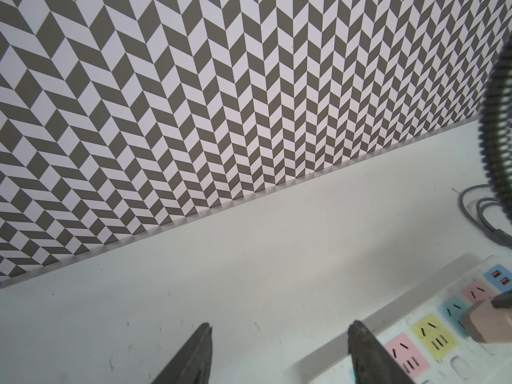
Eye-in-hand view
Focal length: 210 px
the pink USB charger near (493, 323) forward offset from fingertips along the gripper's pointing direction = 7.0 cm
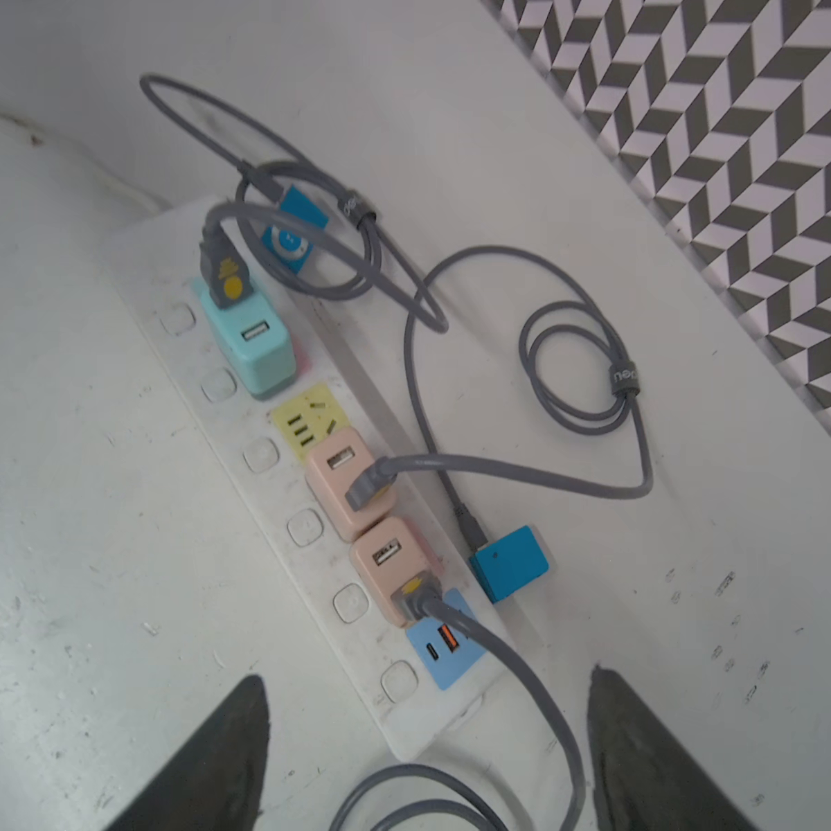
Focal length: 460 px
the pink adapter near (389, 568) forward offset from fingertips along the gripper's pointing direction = 11.0 cm
